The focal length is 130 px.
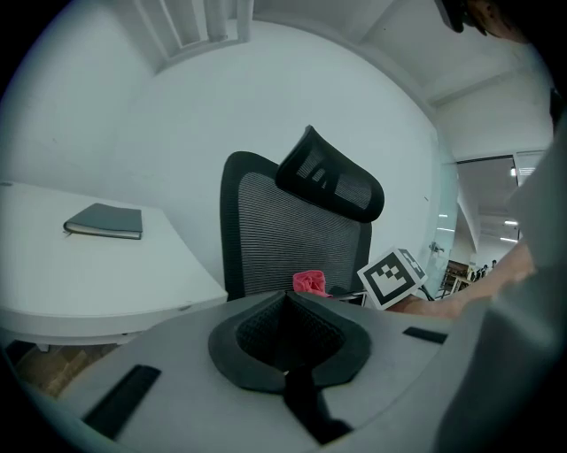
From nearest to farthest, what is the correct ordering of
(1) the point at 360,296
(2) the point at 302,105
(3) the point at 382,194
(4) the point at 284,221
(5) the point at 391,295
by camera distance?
(5) the point at 391,295, (1) the point at 360,296, (4) the point at 284,221, (3) the point at 382,194, (2) the point at 302,105

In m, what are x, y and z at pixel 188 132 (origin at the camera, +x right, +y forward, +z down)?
(-0.458, 0.478, -0.448)

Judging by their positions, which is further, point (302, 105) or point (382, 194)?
point (302, 105)

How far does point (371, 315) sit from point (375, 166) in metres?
0.92

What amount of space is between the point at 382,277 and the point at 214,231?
58.9 cm

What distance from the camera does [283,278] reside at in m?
0.26

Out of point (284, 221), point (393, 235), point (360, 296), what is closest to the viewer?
point (360, 296)

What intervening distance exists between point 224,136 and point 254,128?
14.7 cm

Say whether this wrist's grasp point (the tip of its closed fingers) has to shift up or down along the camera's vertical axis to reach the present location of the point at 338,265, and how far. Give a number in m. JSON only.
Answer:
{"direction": "down", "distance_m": 0.062}

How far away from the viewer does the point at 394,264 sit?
139 mm

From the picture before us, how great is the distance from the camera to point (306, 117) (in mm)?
590

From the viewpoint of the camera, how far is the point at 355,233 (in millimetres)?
417

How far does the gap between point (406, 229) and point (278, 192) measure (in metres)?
1.08

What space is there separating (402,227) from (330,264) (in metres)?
0.89

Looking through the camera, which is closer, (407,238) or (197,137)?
(197,137)

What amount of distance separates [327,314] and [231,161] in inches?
10.61

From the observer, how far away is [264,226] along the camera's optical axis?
0.844ft

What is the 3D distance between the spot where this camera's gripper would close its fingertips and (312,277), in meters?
0.16

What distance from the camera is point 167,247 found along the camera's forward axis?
0.654ft

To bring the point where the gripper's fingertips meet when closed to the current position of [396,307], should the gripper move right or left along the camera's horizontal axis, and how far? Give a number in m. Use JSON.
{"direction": "right", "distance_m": 0.135}

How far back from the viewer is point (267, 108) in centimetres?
54.7

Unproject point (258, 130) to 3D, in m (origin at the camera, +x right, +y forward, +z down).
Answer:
(-0.123, 0.552, -0.455)

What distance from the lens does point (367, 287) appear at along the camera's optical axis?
6.06 inches

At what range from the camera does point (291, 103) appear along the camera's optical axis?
56.7cm

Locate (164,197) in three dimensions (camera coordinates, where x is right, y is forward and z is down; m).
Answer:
(-0.544, 0.480, -0.128)

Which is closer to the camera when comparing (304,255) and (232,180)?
(232,180)

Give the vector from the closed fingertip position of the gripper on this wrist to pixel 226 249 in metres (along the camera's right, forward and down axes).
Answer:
(-0.102, 0.096, -0.014)
